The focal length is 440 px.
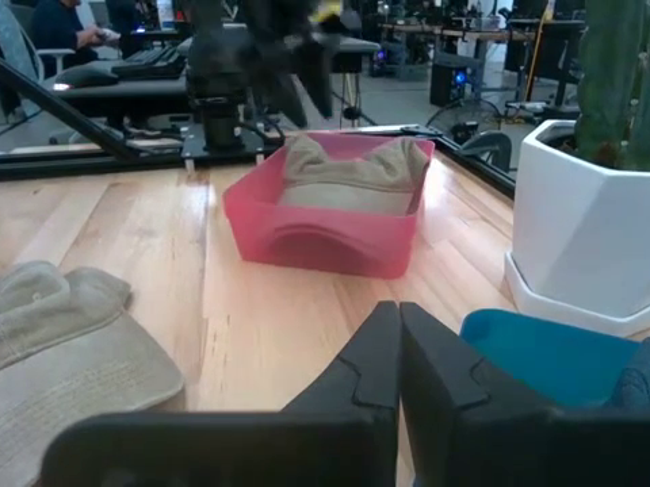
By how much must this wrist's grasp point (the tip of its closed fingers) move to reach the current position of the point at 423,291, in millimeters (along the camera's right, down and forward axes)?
(70, 24, 281)

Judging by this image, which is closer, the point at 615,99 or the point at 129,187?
the point at 615,99

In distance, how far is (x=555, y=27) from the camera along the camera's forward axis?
12.369 feet

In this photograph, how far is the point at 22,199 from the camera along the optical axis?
24.02 inches

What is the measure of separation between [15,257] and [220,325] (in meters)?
0.261

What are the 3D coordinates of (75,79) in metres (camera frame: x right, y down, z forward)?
(-0.579, -0.384, 1.066)

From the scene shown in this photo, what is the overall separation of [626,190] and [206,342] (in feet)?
1.011

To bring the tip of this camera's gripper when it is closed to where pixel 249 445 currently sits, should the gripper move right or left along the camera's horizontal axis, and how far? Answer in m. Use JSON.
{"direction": "left", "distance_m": 0.025}

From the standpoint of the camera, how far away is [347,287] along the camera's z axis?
39.8cm

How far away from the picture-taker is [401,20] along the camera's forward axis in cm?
415.3

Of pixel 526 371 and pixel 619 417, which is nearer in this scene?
pixel 619 417

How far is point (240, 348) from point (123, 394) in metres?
0.082

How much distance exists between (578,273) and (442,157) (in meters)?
0.449

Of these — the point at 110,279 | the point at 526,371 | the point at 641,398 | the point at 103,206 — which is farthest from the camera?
the point at 103,206

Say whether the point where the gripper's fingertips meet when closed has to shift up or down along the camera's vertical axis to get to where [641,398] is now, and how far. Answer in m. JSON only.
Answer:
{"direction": "down", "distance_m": 0.037}

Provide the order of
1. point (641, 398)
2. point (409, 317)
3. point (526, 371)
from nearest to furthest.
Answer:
1. point (409, 317)
2. point (641, 398)
3. point (526, 371)

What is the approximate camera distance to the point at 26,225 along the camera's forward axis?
53.8 cm

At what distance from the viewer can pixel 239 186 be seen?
44.3 centimetres

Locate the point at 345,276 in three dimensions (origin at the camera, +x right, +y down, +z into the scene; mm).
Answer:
(21, 31, 415)

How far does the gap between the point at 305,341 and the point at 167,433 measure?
0.305m

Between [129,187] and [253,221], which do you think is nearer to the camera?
[253,221]

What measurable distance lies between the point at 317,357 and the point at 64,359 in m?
0.161

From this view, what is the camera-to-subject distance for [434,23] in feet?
13.255

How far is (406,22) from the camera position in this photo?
4.141m

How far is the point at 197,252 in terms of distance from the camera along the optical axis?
1.533 feet

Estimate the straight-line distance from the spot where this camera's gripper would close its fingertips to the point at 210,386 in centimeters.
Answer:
22.5

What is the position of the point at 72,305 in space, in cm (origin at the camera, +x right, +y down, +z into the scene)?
(-17.8, 4.4, 32.3)
